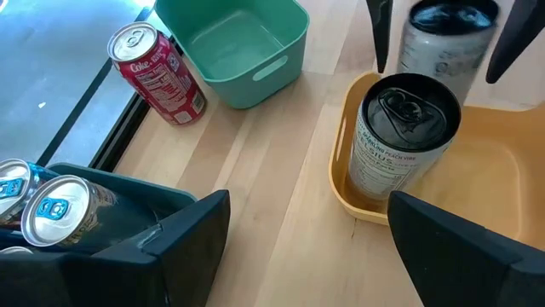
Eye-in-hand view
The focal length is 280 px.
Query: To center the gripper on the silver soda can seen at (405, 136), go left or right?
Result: right
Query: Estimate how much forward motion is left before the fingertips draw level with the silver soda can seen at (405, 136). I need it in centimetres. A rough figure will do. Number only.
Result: 6
